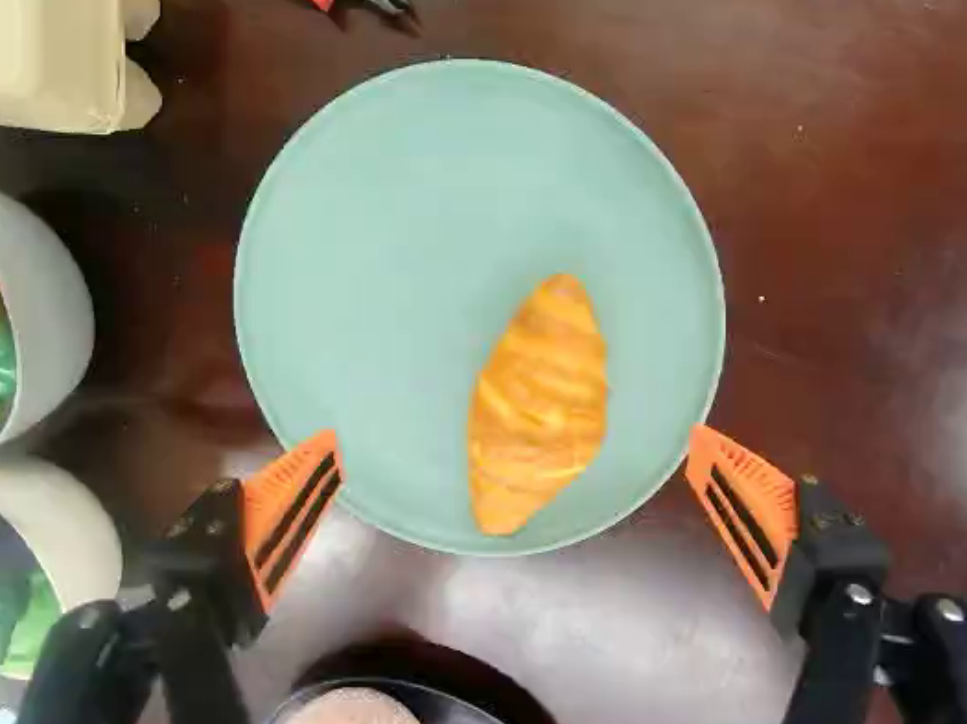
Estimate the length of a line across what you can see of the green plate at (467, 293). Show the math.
Actual size: about 25.5 cm
Opposite edges: (301, 127), (661, 487)
Apparent size = sqrt((661 - 301)^2 + (487 - 127)^2) = 509 px
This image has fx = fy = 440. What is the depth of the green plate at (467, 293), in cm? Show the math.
Distance from the camera = focal length * actual size / apparent size = 440 * 25.5 / 509 = 22.0 cm
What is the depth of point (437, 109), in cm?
20.4
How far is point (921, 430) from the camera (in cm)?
21.7
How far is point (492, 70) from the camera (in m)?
0.194
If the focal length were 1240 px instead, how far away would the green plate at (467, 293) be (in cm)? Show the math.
Distance from the camera = focal length * actual size / apparent size = 1240 * 25.5 / 509 = 62.1 cm
